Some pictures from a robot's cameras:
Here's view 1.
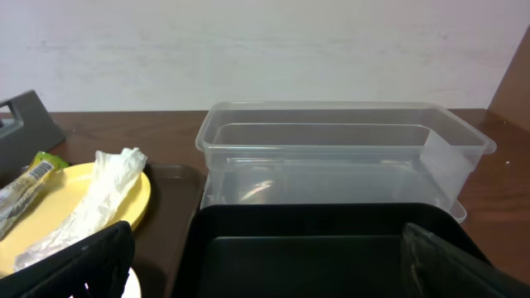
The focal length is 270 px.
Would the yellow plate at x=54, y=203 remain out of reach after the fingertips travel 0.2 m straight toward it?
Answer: Yes
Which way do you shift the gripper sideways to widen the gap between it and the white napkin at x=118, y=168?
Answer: Right
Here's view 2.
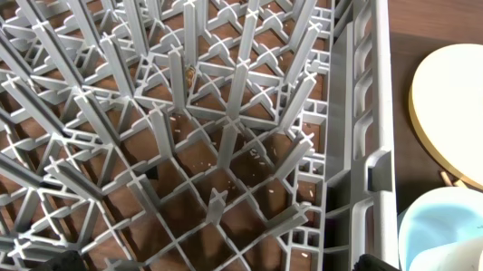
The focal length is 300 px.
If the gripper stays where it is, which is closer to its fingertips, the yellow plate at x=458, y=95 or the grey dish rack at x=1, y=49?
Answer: The grey dish rack
